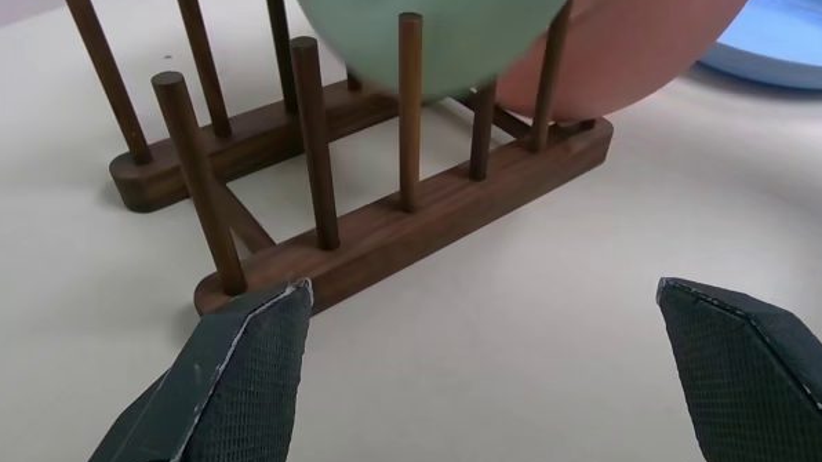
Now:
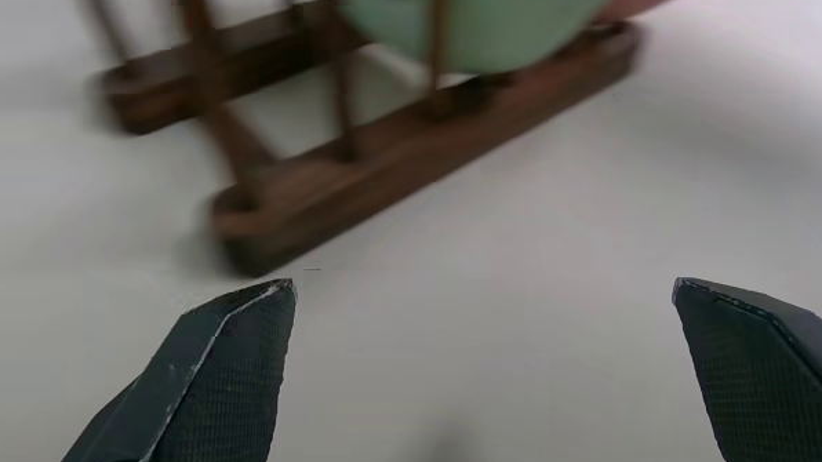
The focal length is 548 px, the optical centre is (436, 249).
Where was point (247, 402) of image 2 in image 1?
on the gripper
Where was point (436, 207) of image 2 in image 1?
[410, 290]
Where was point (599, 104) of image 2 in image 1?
[570, 191]
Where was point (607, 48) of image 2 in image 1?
[576, 143]
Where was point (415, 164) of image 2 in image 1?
[391, 251]
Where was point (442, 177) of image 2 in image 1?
[417, 261]
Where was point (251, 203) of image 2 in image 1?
[234, 288]
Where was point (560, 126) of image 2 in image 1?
[532, 212]
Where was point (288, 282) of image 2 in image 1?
on the gripper
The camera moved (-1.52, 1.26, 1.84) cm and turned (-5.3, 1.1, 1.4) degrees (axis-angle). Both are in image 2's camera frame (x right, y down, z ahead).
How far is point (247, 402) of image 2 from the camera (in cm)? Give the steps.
Same point in image 1: it moves with the camera, so can't triangulate
Depth ≈ 7.8 cm
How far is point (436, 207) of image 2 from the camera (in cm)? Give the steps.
Same point in image 1: (410, 290)
Lens distortion: small
Without the rotation = (410, 290) rotated by (5.3, -1.1, -1.4) degrees = (400, 240)
Shift in x = 400 − 436 = -36 px
Pixels from centre = 400 − 436 = -36 px
Depth = (focal length × move right − pixels from centre × move ahead) / shift = (548 × (-1.52) − (-36) × 1.84) / (-36) = (-832.96 − (-66.24)) / (-36) = -766.72 / (-36) = 21.3 cm
